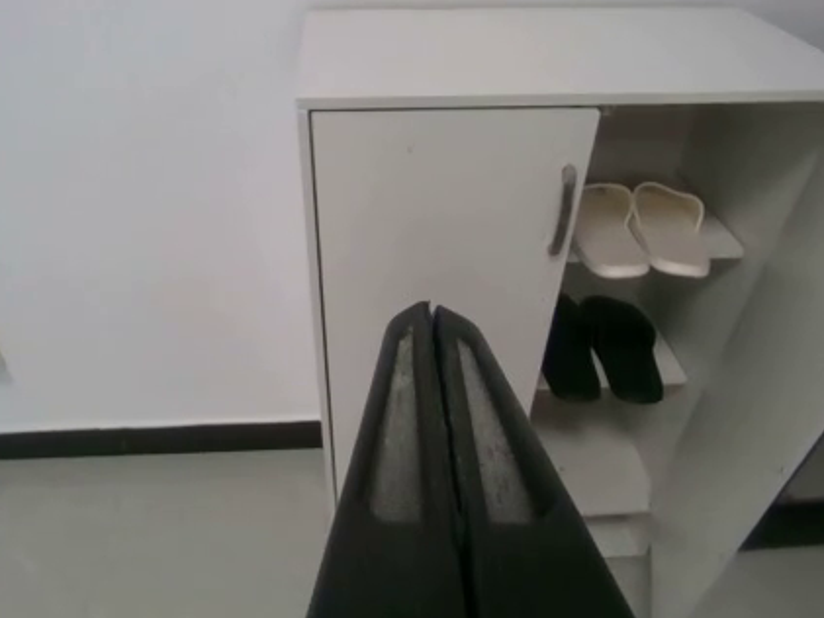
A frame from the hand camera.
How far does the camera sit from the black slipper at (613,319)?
Approx. 85.3 cm

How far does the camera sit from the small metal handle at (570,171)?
Approx. 52.4 cm

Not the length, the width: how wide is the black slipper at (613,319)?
Approx. 7.8 cm

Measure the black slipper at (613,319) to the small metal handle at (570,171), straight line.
Approx. 37.9 cm

